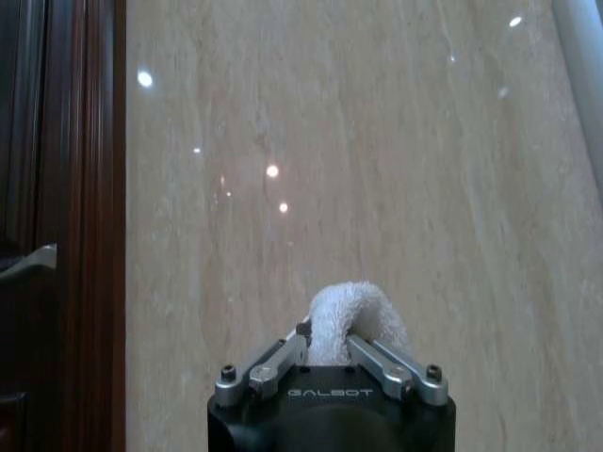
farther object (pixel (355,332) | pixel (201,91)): Pixel (201,91)
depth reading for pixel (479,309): 30.7cm
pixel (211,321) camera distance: 31.5cm
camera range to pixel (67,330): 29.8cm
